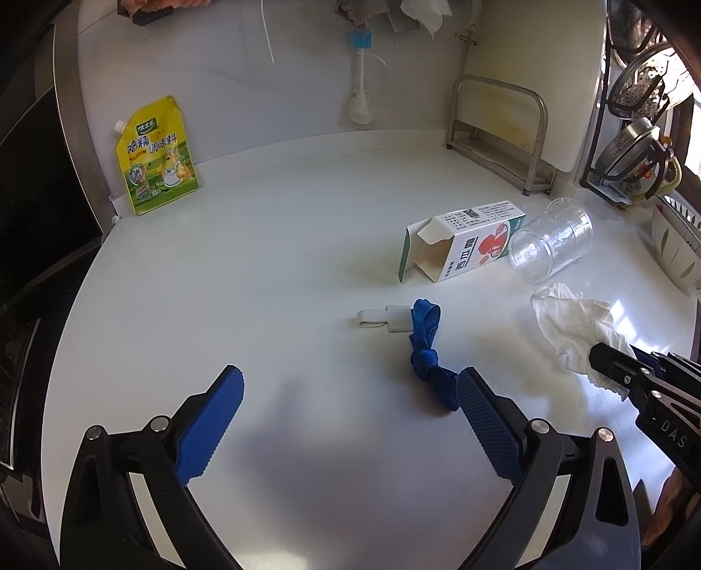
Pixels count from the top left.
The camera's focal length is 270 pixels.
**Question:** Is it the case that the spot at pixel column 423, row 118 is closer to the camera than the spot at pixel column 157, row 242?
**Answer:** no

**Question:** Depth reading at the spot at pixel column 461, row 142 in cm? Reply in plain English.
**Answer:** Its depth is about 44.0 cm.

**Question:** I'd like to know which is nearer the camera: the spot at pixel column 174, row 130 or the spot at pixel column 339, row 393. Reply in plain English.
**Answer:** I'd say the spot at pixel column 339, row 393.

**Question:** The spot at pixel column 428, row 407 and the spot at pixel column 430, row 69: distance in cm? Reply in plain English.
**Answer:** Estimated: 52.6 cm.

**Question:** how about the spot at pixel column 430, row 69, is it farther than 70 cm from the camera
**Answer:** no

